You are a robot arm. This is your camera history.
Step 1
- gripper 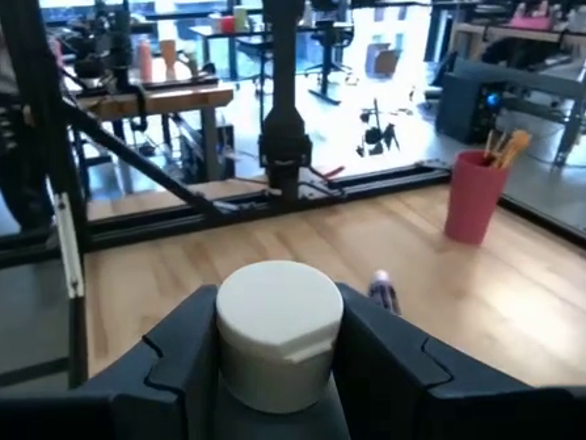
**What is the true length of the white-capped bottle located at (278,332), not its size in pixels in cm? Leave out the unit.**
3

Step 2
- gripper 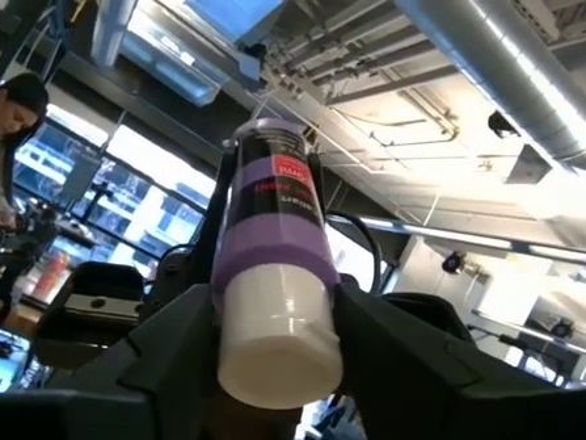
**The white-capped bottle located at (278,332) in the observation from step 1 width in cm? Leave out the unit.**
2

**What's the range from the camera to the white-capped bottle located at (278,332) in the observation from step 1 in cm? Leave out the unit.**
8

